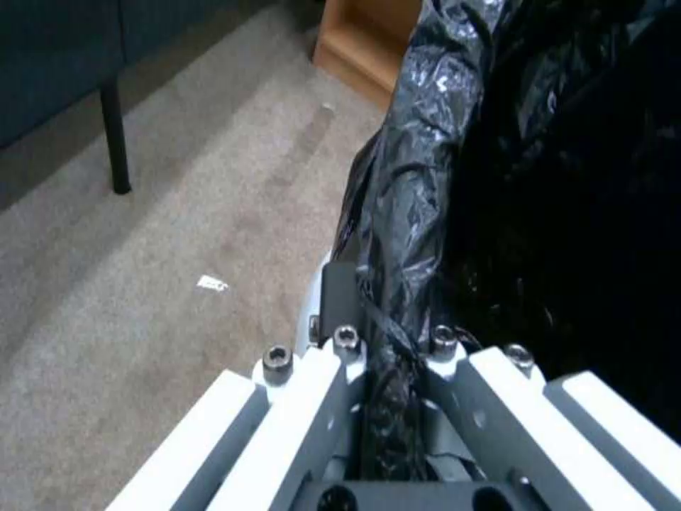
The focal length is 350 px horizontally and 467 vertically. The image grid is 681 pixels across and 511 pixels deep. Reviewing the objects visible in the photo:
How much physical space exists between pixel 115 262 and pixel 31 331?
12.2cm

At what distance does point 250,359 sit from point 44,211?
368 millimetres

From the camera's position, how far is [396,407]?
87 mm

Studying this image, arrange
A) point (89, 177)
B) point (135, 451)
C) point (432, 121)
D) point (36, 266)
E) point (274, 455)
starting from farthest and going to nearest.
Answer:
point (89, 177) → point (36, 266) → point (135, 451) → point (432, 121) → point (274, 455)

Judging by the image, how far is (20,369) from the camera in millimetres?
436

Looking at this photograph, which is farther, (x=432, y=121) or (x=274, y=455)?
(x=432, y=121)

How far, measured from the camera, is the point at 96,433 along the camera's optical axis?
0.430 metres

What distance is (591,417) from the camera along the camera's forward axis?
0.069m

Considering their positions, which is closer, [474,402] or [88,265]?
[474,402]

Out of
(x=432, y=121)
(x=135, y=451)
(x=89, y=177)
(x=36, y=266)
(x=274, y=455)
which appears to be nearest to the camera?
(x=274, y=455)

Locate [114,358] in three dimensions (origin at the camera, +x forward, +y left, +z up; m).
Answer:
(0.478, 0.308, -0.107)

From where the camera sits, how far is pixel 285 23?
1103mm

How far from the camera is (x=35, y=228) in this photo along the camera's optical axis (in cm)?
52.8

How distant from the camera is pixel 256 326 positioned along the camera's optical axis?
570 mm

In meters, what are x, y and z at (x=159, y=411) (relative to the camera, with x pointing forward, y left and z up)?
(0.464, 0.239, -0.158)

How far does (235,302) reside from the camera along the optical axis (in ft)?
1.895

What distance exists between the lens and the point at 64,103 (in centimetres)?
40.8

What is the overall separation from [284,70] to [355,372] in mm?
977

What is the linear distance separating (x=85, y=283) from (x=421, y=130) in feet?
1.866

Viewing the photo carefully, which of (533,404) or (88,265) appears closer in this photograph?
(533,404)

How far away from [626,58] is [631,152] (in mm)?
36

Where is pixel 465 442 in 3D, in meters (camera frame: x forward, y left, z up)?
(0.085, -0.031, -0.035)

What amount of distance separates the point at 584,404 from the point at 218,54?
3.284 feet
